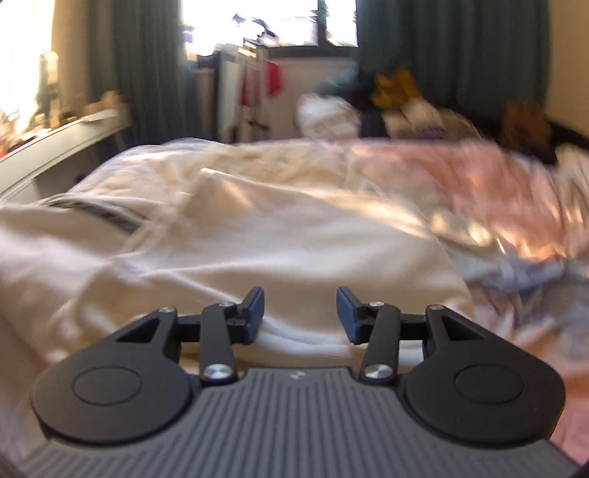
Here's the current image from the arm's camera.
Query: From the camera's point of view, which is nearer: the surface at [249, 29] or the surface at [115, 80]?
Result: That would be the surface at [249, 29].
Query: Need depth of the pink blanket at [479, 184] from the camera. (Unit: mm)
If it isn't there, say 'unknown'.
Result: That's 422 millimetres.
